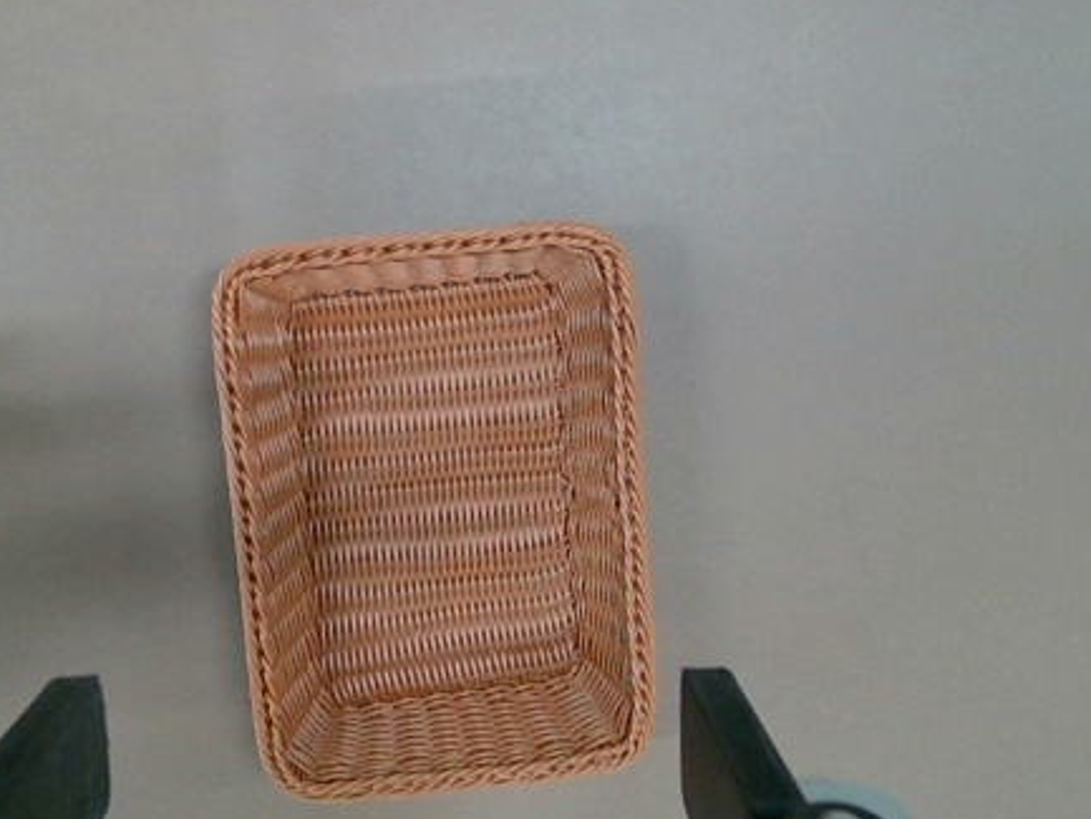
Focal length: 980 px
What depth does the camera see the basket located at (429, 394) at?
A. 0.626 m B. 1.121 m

A

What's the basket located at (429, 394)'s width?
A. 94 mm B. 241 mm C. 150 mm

B

